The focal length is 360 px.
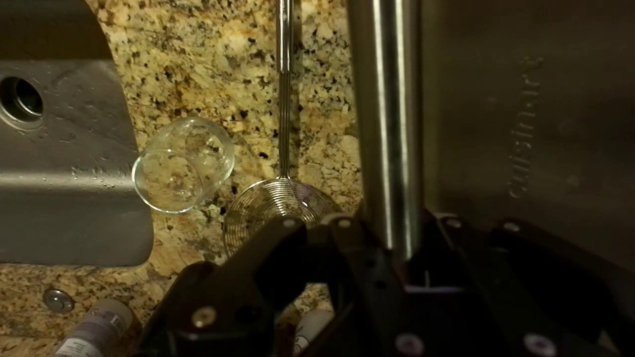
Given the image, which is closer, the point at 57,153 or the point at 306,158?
the point at 306,158

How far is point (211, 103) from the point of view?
0.417 metres

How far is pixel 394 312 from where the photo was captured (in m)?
0.077

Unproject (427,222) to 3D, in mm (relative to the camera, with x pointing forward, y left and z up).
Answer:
(129, -38, -15)

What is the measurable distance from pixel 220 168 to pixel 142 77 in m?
0.135

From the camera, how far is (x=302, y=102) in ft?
1.338

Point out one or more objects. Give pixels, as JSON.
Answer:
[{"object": "clear glass", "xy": [183, 163]}]

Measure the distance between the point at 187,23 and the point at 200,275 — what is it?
310mm

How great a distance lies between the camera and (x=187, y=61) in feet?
1.310

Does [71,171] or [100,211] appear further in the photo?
[71,171]

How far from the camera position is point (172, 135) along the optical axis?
419mm

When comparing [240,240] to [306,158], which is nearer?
[306,158]

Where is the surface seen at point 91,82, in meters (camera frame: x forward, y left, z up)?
(0.680, 0.427, 0.181)

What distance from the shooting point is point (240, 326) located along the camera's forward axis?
8.5 cm

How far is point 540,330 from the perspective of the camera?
72 mm

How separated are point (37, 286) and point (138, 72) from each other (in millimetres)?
401

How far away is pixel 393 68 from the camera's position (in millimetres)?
104

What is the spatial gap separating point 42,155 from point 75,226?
20.8 cm
